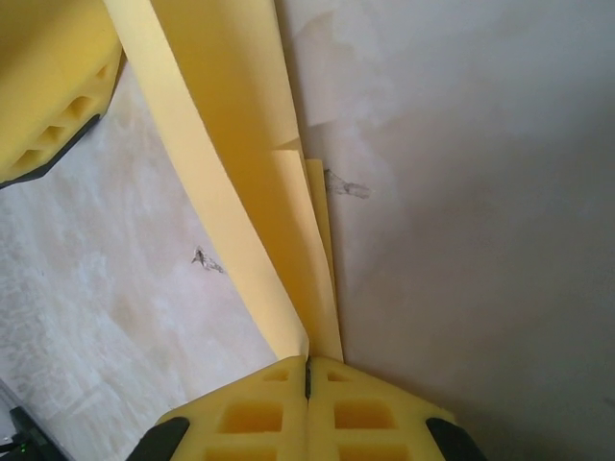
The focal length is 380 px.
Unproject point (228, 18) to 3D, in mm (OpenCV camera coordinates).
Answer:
(-15, -42, 73)

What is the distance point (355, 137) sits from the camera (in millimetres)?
71

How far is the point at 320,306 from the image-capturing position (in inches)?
3.32

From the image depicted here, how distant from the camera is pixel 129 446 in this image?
0.699 feet

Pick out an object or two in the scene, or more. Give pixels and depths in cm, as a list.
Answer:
- paper (251,144): 7.8 cm

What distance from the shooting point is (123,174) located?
132mm

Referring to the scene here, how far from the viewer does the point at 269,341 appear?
99 millimetres

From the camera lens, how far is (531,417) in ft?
0.208

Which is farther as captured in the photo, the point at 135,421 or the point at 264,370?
the point at 135,421

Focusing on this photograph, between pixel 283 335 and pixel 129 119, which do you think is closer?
pixel 283 335

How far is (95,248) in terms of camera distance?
0.548 ft

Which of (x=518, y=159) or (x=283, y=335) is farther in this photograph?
(x=283, y=335)

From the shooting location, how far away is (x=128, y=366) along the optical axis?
0.179m

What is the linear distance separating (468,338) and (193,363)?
0.102 m

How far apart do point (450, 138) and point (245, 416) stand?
62 mm

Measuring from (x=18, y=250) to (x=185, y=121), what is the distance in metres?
0.251

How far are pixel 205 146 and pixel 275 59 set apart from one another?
0.077 feet

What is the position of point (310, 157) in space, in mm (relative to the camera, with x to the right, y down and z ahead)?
(1, -16, 79)
